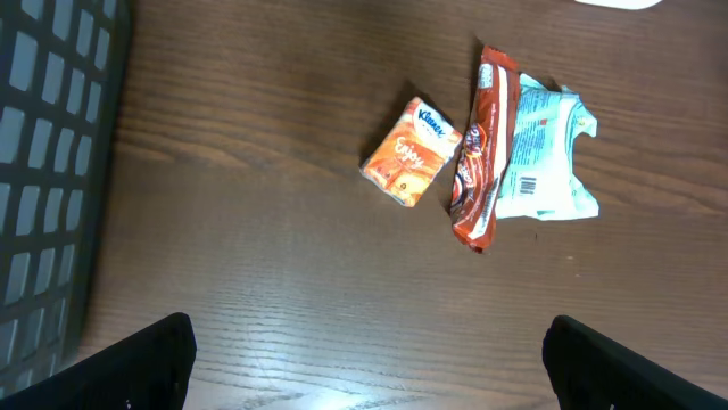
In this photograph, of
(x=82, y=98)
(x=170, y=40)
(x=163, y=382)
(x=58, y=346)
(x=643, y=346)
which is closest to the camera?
(x=163, y=382)

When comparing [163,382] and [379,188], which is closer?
[163,382]

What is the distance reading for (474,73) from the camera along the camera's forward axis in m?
0.33

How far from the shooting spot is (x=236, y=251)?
0.985ft

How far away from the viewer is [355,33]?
1.036 feet

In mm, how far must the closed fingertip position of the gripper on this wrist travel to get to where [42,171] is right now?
209

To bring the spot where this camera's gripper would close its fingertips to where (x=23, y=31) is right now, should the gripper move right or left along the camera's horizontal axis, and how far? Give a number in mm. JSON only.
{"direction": "left", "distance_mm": 159}

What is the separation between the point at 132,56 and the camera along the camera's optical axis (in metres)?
0.29

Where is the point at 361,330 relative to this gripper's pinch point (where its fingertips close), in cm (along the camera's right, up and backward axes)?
(-0.4, -7.1, -21.5)

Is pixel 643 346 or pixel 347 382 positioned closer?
pixel 347 382

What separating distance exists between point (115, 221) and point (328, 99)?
196mm

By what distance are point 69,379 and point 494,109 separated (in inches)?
11.75

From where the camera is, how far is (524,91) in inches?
12.25

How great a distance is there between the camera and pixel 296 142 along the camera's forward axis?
1.010 feet

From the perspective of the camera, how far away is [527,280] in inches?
12.95

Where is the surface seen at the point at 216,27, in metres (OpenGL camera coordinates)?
(-0.124, 0.146, -0.302)

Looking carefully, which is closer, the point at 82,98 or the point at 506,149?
the point at 82,98

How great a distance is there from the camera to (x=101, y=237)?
0.29m

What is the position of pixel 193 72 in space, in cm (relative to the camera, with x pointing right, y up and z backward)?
(-14.1, 10.9, -29.9)

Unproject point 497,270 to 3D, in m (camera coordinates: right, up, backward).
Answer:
(0.115, -0.057, -0.326)

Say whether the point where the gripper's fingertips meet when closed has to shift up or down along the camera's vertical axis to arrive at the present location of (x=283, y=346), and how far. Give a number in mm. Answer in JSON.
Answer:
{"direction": "down", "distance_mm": 82}

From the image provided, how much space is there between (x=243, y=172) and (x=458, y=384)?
0.844 feet

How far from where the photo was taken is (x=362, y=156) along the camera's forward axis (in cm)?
31.4

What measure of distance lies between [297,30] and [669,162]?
1.199 ft

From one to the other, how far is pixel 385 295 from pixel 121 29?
11.45 inches

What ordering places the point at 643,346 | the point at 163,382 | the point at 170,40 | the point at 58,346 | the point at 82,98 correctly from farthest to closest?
the point at 643,346
the point at 170,40
the point at 58,346
the point at 82,98
the point at 163,382

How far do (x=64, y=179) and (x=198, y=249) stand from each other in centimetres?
10.3
